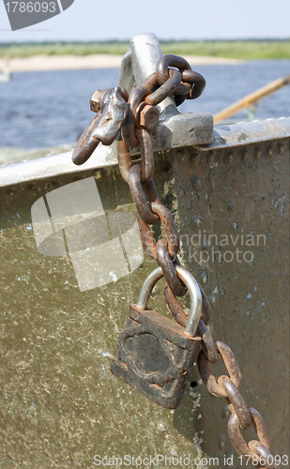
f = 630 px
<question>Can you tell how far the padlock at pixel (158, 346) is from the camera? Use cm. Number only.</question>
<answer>52.2</answer>
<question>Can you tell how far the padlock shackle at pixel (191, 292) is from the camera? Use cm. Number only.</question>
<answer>49.8</answer>
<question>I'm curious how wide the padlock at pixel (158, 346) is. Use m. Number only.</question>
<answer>0.064</answer>
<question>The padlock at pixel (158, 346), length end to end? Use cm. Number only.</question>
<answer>11.2</answer>
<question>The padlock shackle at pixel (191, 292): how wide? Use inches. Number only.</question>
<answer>2.0</answer>
